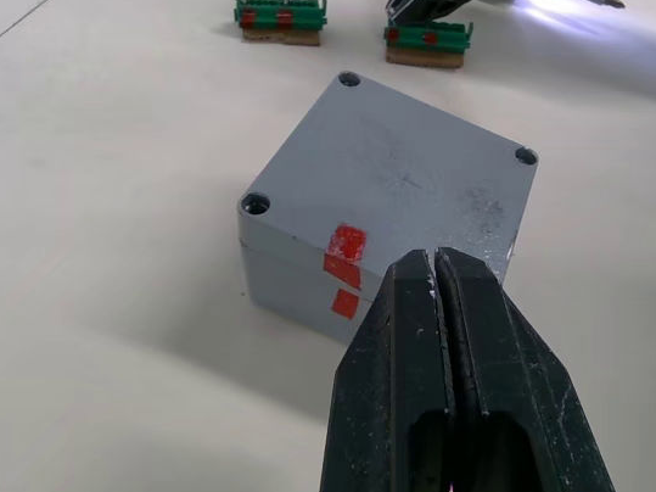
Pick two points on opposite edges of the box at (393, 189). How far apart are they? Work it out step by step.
Actual size: about 8.7 cm
Edges: (330, 336), (429, 106)
Apparent size = sqrt((429 - 330)^2 + (336 - 106)^2) = 250 px
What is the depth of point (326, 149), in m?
0.153
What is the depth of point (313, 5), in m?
0.251
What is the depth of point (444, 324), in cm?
7.1
